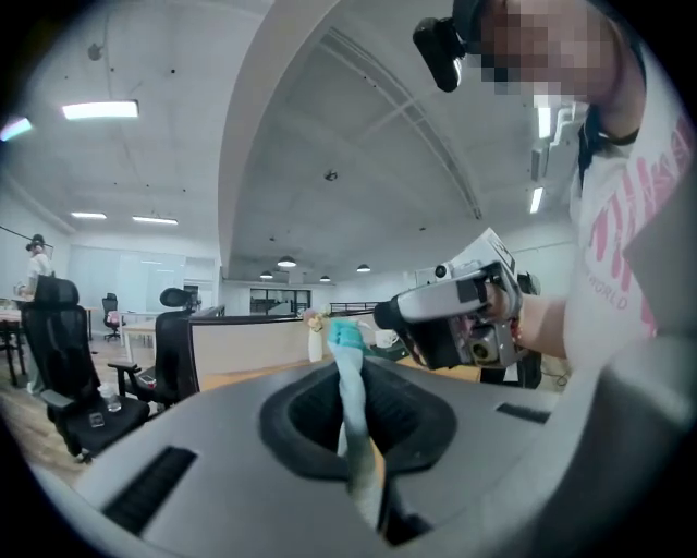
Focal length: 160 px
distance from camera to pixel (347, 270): 612 centimeters
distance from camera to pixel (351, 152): 240 centimeters
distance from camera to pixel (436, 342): 16 centimeters
